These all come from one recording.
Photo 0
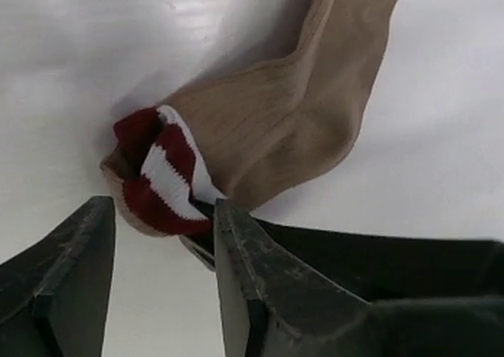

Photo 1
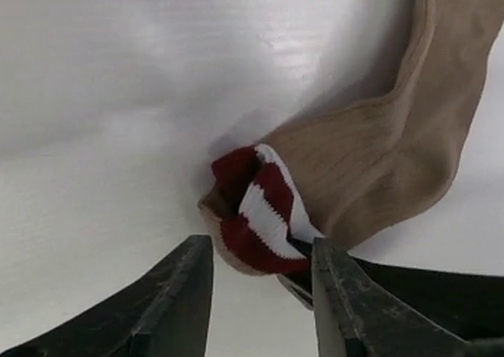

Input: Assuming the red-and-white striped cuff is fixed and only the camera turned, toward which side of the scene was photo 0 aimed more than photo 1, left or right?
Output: right
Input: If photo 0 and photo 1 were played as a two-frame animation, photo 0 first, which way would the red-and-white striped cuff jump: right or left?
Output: right
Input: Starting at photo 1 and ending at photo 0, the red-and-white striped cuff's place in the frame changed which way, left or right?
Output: left
